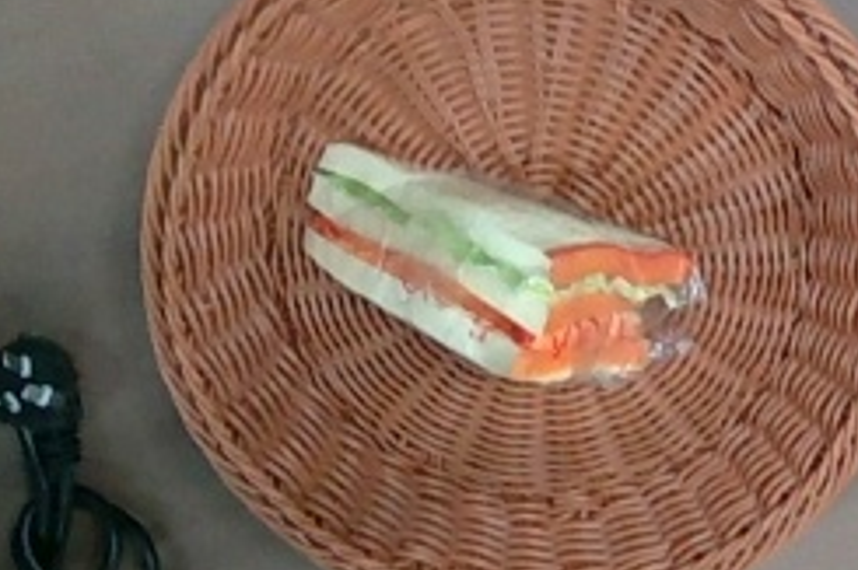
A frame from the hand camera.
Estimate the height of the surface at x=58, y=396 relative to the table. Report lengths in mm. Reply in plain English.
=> The surface at x=58, y=396 is 21 mm above the table.
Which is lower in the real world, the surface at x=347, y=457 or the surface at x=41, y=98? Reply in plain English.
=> Of the surface at x=347, y=457 and the surface at x=41, y=98, the surface at x=41, y=98 is lower.
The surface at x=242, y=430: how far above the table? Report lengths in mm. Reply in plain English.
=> The surface at x=242, y=430 is 47 mm above the table.
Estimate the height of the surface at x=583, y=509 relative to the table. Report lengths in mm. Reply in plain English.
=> The surface at x=583, y=509 is 18 mm above the table.
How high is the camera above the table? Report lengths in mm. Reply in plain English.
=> The lens's height over the table is 542 mm.
